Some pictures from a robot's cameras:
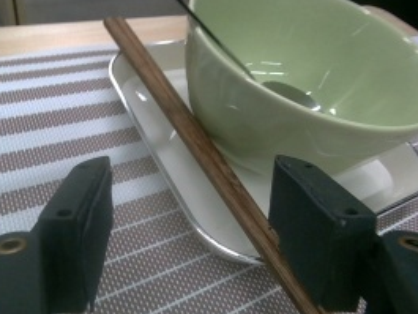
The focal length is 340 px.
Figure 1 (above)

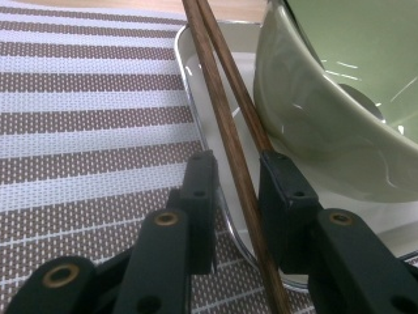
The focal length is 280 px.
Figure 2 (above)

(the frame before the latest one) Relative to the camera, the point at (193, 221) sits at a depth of 14.0 centimetres.
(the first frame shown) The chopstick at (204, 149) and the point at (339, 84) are 10.3 centimetres apart.
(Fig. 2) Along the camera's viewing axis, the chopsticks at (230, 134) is 10.8 centimetres out.
